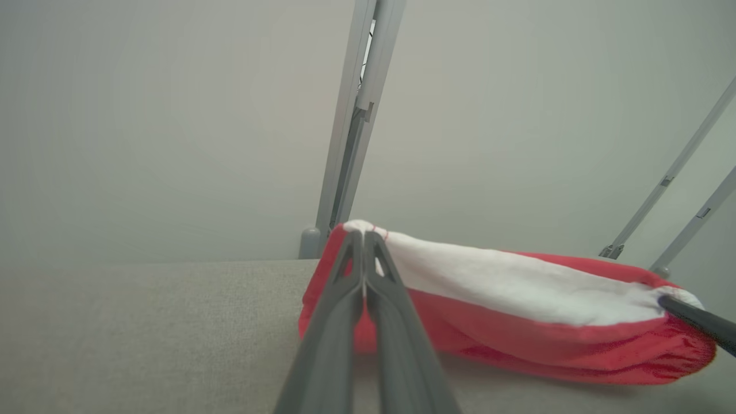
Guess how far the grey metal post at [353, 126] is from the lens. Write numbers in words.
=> fifty-three centimetres
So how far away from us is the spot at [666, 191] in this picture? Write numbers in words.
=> eighty-six centimetres
